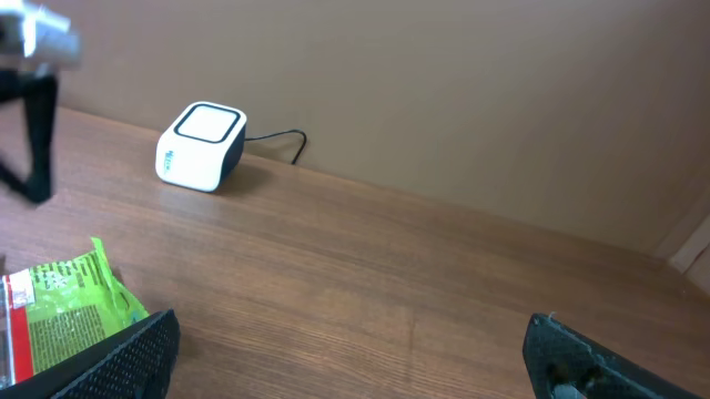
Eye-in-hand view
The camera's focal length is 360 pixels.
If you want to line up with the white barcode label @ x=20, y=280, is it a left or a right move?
The answer is left.

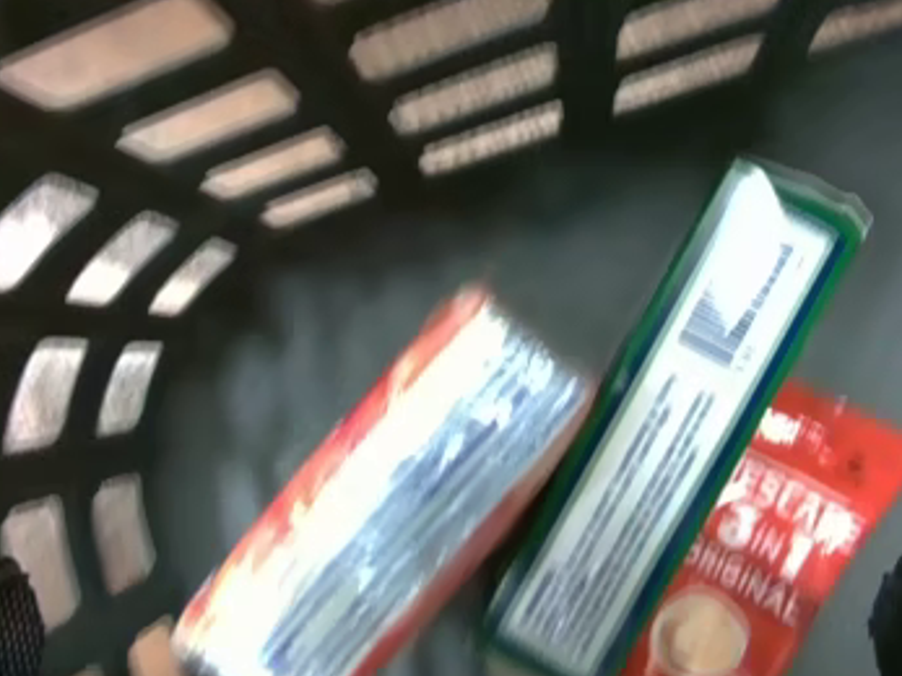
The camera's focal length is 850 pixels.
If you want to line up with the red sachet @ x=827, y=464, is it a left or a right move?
The answer is right.

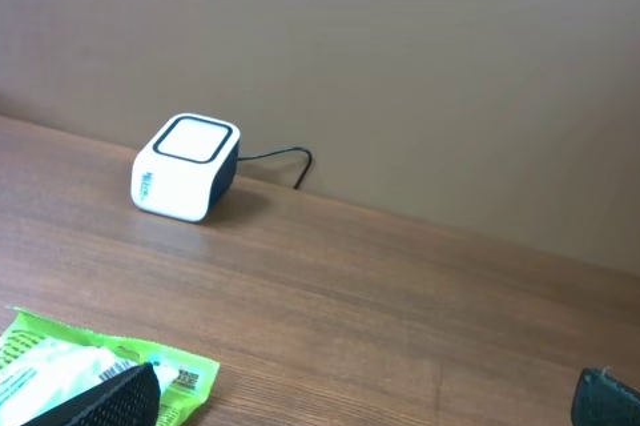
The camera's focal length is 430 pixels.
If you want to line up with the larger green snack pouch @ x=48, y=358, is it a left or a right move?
The answer is left.

